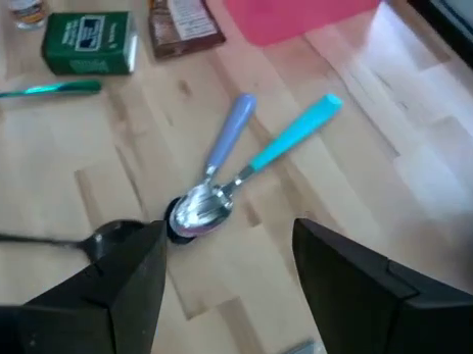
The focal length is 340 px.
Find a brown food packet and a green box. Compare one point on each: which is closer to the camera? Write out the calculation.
Brown food packet: pixel (185, 31), depth ≈ 35.7 cm
Green box: pixel (90, 39), depth ≈ 32.1 cm
Compare the depths: 32.1 < 35.7
Closer: green box
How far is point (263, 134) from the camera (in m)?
0.316
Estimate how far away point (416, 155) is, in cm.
30.8
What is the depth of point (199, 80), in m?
0.340
